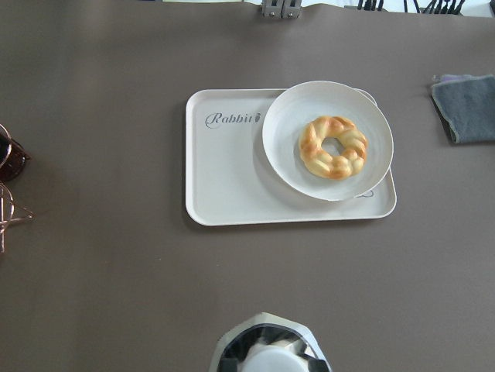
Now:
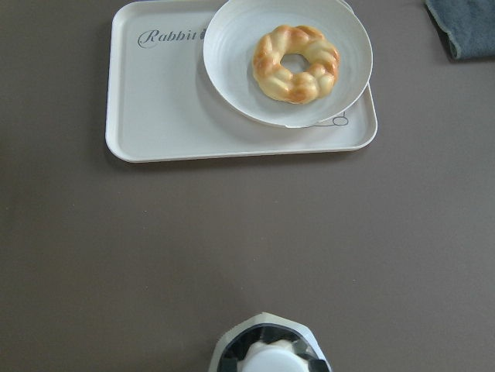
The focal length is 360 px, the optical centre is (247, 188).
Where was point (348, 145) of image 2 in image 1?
[374, 214]
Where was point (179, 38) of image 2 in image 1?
[238, 120]
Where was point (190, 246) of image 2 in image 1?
[254, 294]
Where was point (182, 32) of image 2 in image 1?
[240, 116]
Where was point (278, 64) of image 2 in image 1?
[320, 149]
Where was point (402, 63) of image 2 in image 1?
[414, 145]
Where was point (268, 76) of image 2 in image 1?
[313, 158]
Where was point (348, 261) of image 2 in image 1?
[376, 308]
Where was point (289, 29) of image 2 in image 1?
[329, 119]
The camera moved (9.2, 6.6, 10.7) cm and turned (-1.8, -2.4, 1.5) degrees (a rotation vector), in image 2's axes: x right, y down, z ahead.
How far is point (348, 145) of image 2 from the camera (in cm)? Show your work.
In image 1: (374, 214)
Lens distortion: small
With the camera's turn undone = (374, 214) rotated by (1.8, 2.4, -1.5) degrees = (391, 199)
Shift in y = 199 − 145 = 54 px
Pixels from centre = 199 − 188 = 11 px
Depth = (focal length × move down − pixels from centre × move ahead) / shift = (360 × 6.6 − 11 × 10.7) / 54 = (2376 − 117.7) / 54 = 2258.3 / 54 = 41.8 cm
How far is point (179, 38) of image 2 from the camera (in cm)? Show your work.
In image 1: (238, 120)
Lens distortion: small
With the camera's turn undone = (238, 120) rotated by (1.8, 2.4, -1.5) degrees = (251, 108)
Shift in x = 251 − 179 = 72 px
Pixels from centre = 251 − 247 = 4 px
Depth = (focal length × move right − pixels from centre × move ahead) / shift = (360 × 9.2 − 4 × 10.7) / 72 = (3312 − 42.8) / 72 = 3269.2 / 72 = 45.4 cm
